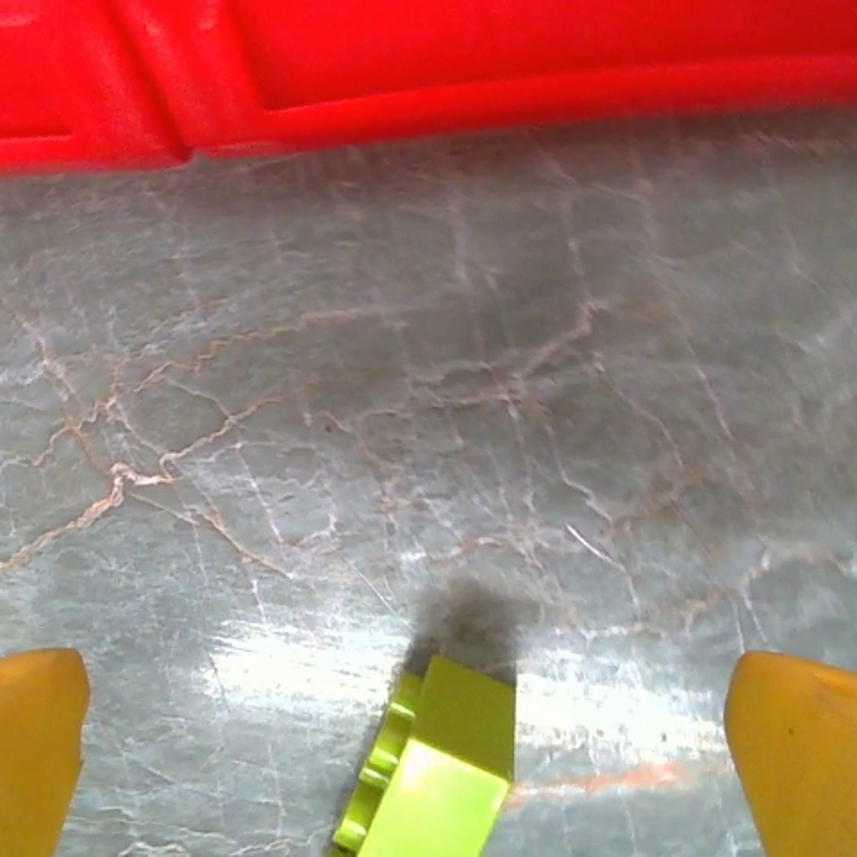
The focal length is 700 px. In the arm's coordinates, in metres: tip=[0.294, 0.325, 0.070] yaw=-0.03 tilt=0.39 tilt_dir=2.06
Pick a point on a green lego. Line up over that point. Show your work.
Green lego: pixel (438, 775)
Where the gripper would land: (459, 564)
Offset right in the image ~ 0.000 m
Offset up in the image ~ -0.027 m
Image right, in the arm's axes = (cos(yaw), sin(yaw)) = (cos(-0.03), sin(-0.03)) = (1.000, -0.030)
Image up, in the arm's axes = (-sin(yaw), cos(yaw)) = (0.030, 1.000)
Move = offset right * image right + offset up * image up = 0.000 * (1.000, -0.030) + (-0.027) * (0.030, 1.000) = (-0.001, -0.027) m
Target = tip + move = (0.294, 0.325) + (-0.001, -0.027) = (0.293, 0.298) m
Length of the move = sqrt((-0.001)**2 + (-0.027)**2) = 0.027 m
Already lined up (within 0.02 m)? 0.027 >= 0.02, so no
